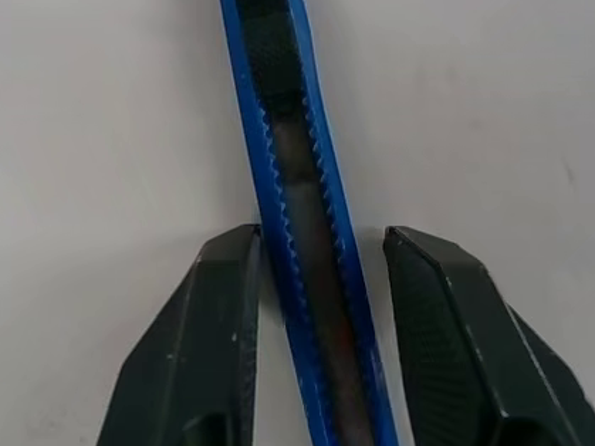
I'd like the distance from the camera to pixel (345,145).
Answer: approx. 9.9 centimetres
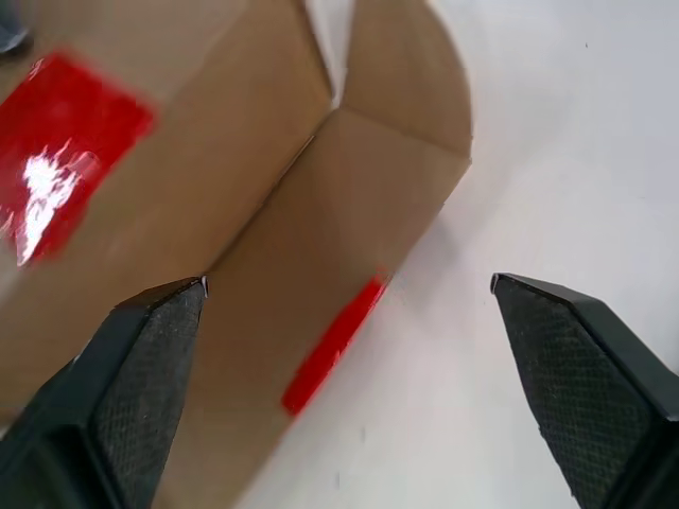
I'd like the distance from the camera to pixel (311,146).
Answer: approx. 17.3 centimetres
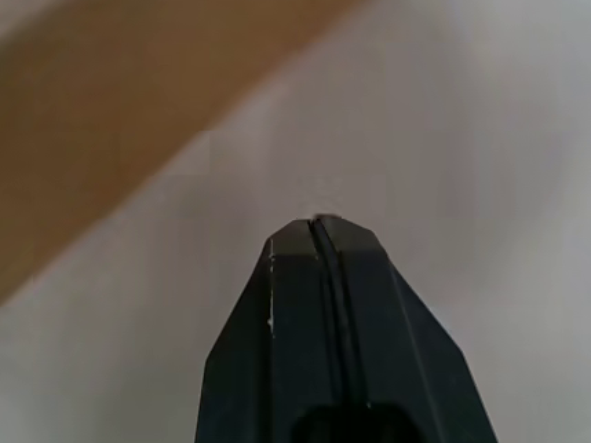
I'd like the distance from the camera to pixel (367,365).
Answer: approx. 6.0 centimetres
